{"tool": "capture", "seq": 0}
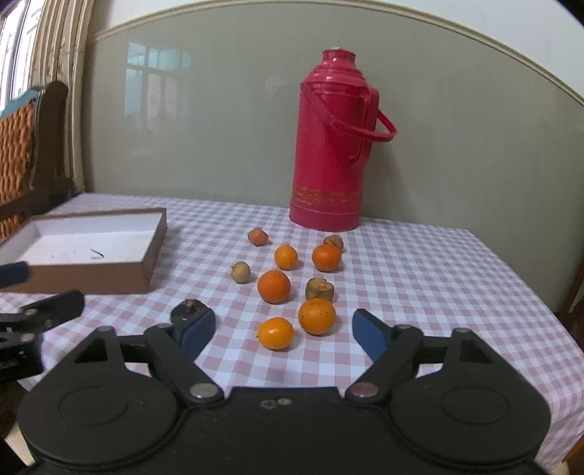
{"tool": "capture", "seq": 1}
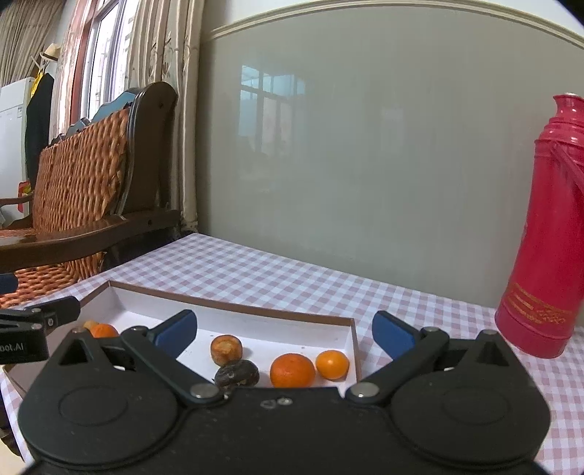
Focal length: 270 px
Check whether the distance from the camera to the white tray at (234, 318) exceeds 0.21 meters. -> yes
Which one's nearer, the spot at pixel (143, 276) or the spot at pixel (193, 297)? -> spot at pixel (193, 297)
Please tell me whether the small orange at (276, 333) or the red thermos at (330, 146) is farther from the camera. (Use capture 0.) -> red thermos
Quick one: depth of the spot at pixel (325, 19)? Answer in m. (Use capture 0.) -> 0.443
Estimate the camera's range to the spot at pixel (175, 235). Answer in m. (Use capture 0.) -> 0.441
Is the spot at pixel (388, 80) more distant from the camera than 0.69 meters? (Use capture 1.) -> no
